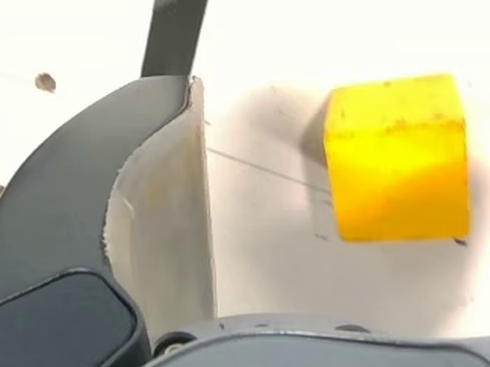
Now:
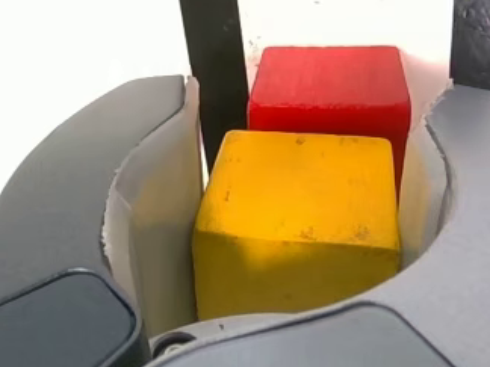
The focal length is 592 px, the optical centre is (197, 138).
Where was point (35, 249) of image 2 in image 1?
on the gripper
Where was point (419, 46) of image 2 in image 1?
out of view
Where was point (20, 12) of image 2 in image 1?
out of view
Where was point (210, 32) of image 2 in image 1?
out of view
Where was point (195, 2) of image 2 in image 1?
out of view
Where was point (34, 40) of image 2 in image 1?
out of view
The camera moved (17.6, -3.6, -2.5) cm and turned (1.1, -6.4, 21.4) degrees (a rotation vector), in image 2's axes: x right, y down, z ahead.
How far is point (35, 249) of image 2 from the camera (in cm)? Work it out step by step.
Match in image 1: it moves with the camera, so can't triangulate
Depth by eye: about 7.9 cm
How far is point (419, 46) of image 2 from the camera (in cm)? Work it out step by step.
Match in image 1: out of view, so can't triangulate
Depth by eye: about 17.4 cm
